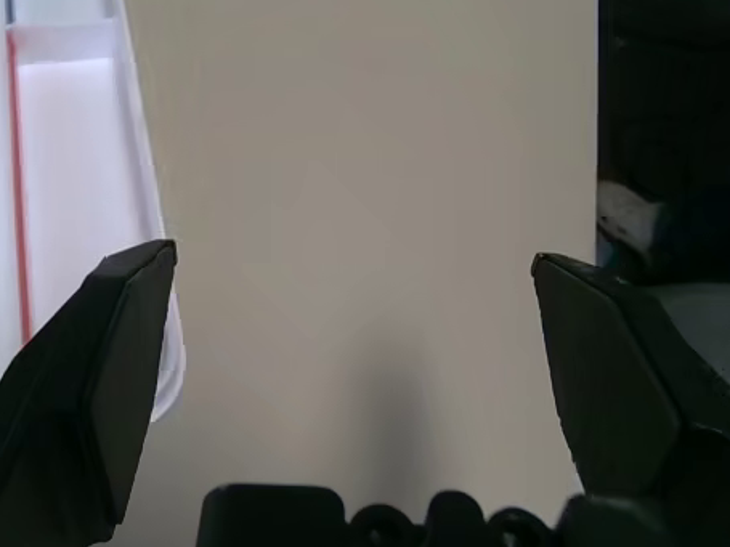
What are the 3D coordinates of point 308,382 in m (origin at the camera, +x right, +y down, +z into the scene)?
(-0.015, 0.030, 0.174)

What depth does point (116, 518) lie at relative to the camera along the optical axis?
0.086 metres

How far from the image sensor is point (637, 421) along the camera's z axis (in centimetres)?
8.8

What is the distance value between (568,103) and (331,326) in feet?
0.476

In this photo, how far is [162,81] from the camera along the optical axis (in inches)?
8.55

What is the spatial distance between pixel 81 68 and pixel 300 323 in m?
0.114

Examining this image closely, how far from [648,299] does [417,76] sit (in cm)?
17.2

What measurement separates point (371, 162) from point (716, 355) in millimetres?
252

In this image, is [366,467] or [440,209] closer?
[366,467]

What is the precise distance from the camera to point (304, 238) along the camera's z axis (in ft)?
0.645

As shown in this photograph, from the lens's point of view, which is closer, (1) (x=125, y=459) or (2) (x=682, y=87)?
(1) (x=125, y=459)

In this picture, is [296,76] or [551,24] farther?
[551,24]

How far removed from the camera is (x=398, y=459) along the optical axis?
17.0 centimetres

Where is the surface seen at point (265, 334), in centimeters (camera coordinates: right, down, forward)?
(-2.8, 1.7, 17.7)

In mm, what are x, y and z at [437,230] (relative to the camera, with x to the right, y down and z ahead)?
(24, -14, 212)

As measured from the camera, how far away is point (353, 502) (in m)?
0.161

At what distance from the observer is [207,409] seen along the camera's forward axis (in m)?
0.162

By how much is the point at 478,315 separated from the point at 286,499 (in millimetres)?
142

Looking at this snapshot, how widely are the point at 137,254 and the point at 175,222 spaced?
83mm

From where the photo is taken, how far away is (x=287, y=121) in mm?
221

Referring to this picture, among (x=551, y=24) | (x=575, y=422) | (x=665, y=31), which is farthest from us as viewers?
(x=665, y=31)

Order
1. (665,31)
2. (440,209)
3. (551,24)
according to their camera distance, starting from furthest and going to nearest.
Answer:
(665,31) > (551,24) > (440,209)

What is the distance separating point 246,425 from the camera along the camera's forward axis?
0.163 meters
